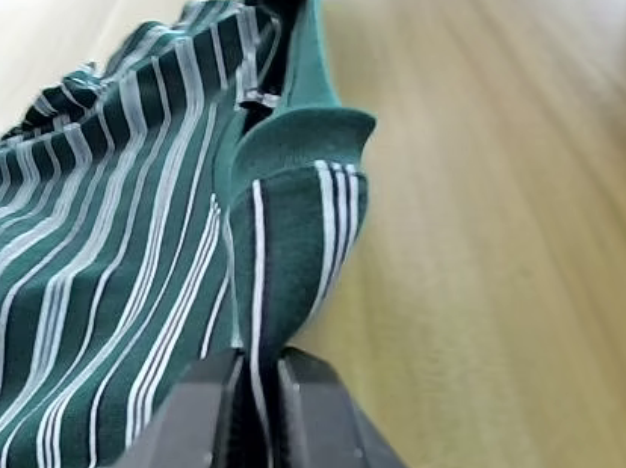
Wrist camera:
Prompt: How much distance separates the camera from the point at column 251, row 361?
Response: 85 mm.

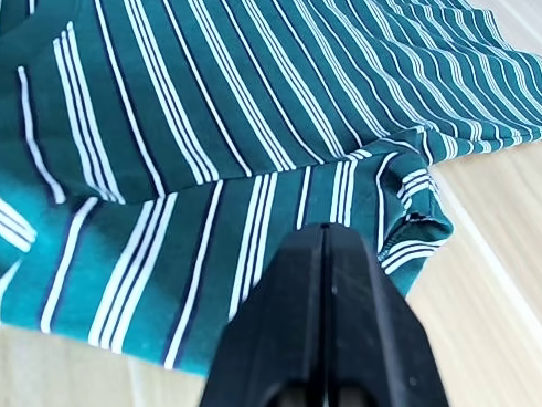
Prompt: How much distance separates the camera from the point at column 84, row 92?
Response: 176 mm.

